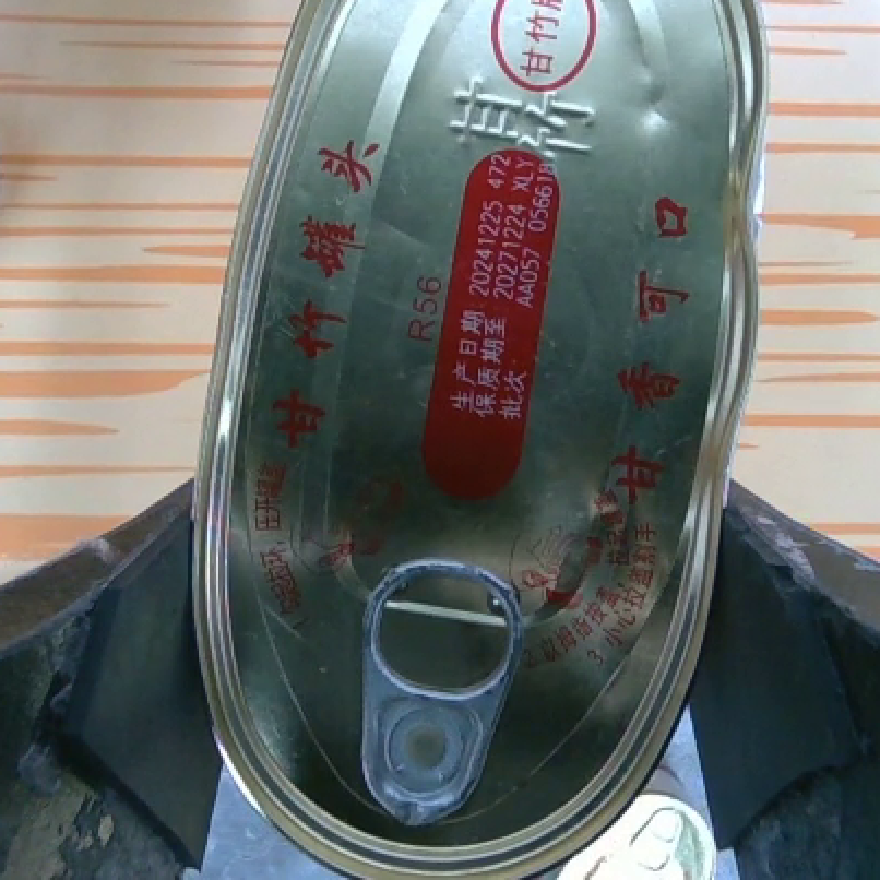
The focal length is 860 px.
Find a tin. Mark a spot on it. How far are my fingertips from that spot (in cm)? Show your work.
Where the fingertips would meet: pixel (460, 464), depth: about 14.9 cm
Tin: pixel (488, 328), depth: about 10.8 cm
Forward = object depth - fingertip depth = 10.8 - 14.9 = -4.1 cm
Right of the fingertips: about 0.4 cm
Down from the fingertips: about -2.2 cm
Distance = sqrt(forward^2 + right^2 + down^2) = sqrt((-4.1)^2 + 0.4^2 + (-2.2)^2) = 4.7 cm
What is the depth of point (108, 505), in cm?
15.4
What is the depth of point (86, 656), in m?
0.077
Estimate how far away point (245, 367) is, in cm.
10.7
